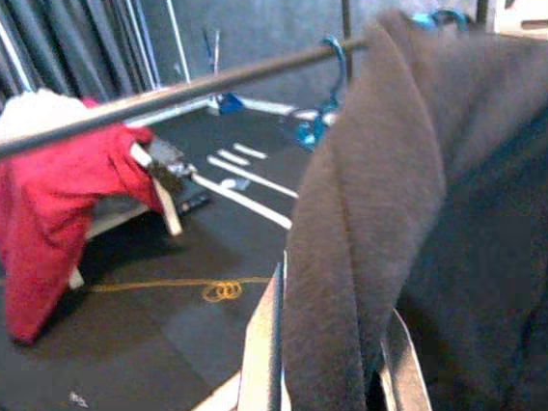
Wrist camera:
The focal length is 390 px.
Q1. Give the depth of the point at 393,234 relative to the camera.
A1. Approximately 0.066 m.

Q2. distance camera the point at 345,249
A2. I'd estimate 0.065 m.

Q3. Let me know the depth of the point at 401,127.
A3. I'd estimate 0.074 m.

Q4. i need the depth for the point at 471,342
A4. The camera is 0.103 m from the point at 471,342.

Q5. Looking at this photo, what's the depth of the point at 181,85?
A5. Maybe 0.380 m.

